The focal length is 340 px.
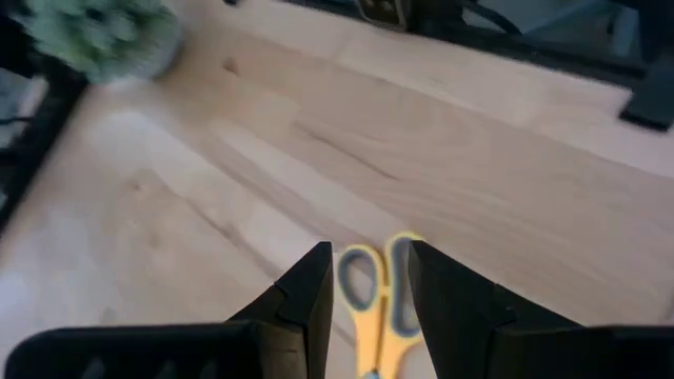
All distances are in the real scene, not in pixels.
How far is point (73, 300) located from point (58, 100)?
0.945ft

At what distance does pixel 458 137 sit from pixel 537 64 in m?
0.07

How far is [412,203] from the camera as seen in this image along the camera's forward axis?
243 millimetres

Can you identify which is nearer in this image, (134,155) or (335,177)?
(335,177)

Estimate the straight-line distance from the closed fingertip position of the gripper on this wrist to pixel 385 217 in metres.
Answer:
0.14

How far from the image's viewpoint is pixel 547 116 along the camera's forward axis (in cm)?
21.9

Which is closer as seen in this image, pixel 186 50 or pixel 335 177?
pixel 335 177

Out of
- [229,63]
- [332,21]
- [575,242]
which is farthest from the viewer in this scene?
[229,63]

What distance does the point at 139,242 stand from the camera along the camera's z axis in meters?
0.36

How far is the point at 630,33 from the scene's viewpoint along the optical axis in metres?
0.21

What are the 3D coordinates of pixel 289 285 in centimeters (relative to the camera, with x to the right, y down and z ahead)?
(-1.1, 2.0, 7.4)

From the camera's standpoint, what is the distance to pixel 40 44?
34.7 cm

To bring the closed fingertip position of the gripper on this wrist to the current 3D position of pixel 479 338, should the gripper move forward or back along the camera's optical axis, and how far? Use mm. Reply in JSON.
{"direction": "back", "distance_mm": 46}

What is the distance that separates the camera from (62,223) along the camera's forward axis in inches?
17.17

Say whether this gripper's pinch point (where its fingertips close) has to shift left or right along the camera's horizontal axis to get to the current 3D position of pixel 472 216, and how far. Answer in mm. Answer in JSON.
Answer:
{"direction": "right", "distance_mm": 77}

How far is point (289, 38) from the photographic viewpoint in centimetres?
34.0

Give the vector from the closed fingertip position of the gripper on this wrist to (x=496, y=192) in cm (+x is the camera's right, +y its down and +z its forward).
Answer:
(9.2, -2.0, 11.1)

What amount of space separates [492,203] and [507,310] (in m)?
0.17

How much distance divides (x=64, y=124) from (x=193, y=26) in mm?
256

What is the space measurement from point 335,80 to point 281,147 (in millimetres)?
77

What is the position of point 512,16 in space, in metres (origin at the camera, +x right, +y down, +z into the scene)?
(0.124, -0.127, 0.242)

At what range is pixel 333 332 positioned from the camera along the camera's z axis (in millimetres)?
244

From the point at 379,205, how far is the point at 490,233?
0.255 feet

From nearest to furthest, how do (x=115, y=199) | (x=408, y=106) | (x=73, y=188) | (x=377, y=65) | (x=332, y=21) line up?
1. (x=408, y=106)
2. (x=377, y=65)
3. (x=332, y=21)
4. (x=115, y=199)
5. (x=73, y=188)

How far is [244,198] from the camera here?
1.025ft

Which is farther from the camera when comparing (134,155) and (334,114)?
(134,155)

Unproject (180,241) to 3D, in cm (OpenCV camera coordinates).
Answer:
(-15.7, 4.8, 33.5)
